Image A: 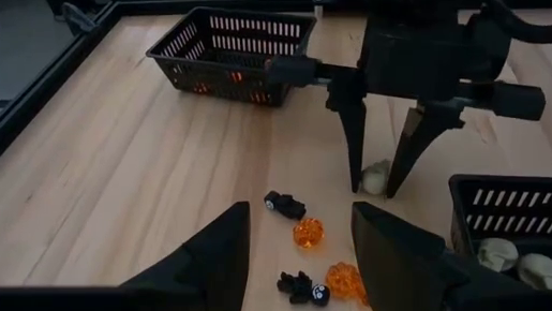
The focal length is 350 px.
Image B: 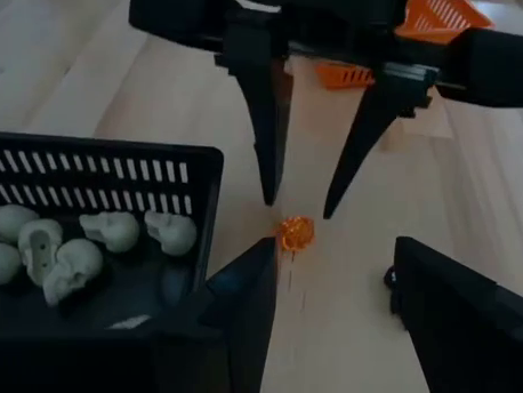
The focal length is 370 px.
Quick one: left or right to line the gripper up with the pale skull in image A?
right

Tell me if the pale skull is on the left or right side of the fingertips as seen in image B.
left

